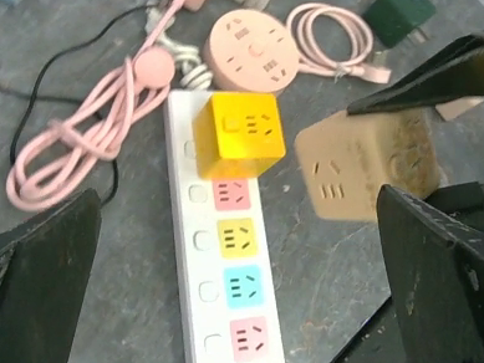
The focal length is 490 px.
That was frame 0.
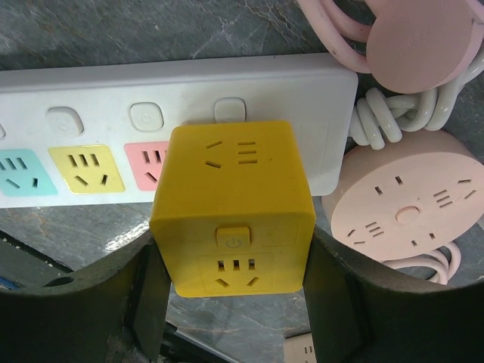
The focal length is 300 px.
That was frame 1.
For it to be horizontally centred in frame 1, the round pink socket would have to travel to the left.
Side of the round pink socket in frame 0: left.
